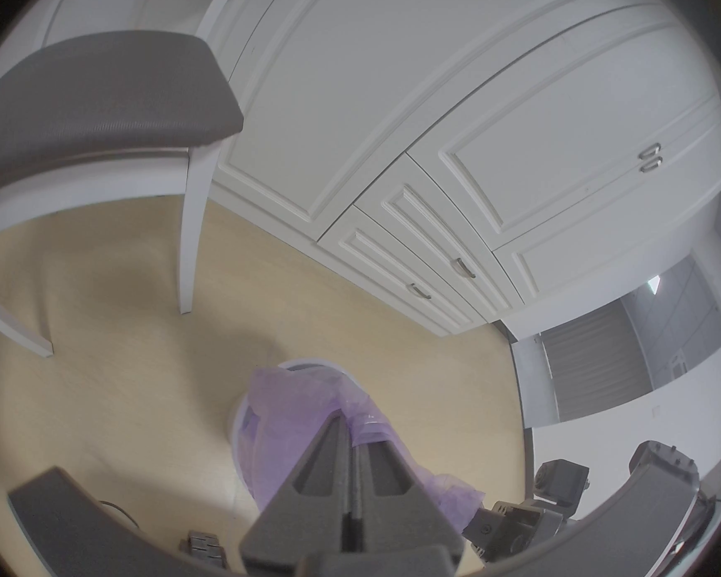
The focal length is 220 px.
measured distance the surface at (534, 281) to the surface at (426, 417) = 0.658 metres
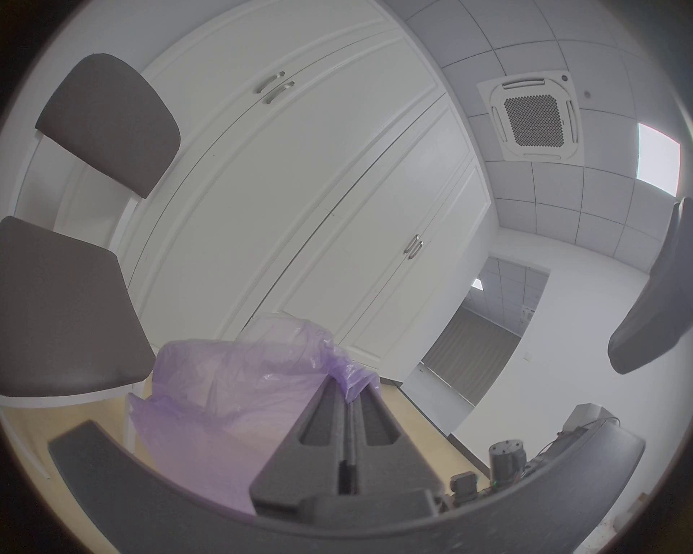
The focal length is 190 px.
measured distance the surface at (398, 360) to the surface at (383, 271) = 1.751 metres
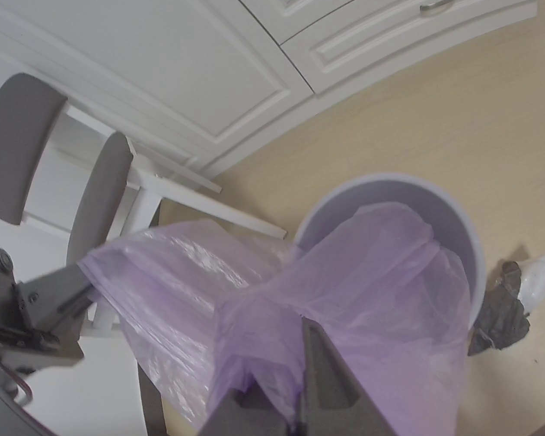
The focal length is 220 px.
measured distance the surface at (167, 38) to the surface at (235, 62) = 0.168 metres
